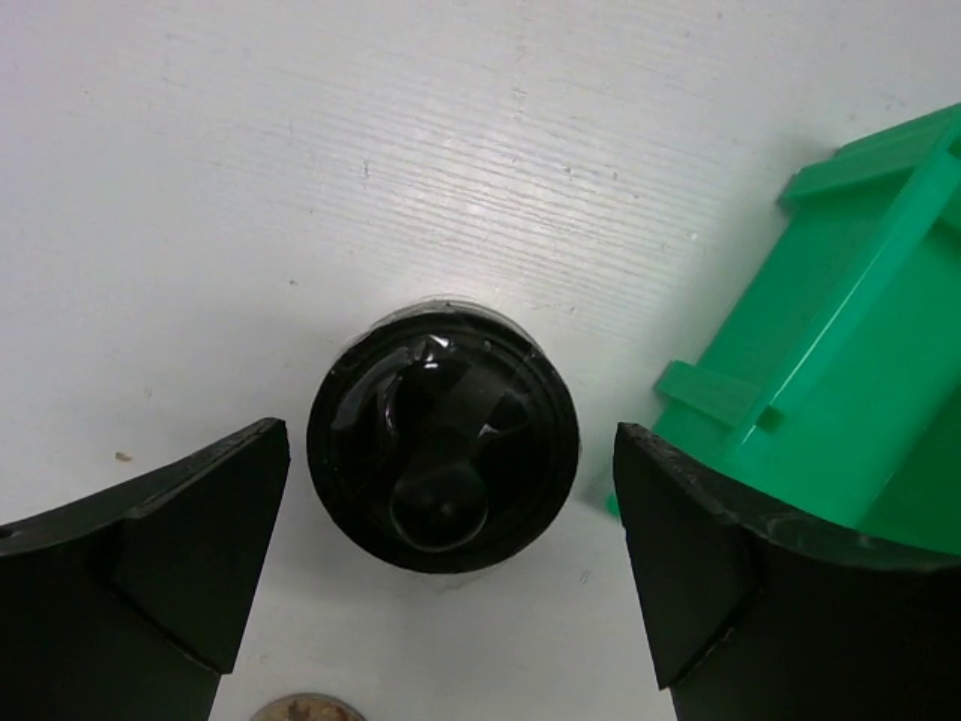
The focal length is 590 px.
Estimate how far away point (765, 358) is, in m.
0.19
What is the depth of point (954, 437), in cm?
23.2
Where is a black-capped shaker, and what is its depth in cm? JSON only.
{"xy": [443, 451], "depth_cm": 11.1}
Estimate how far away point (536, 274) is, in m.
0.23
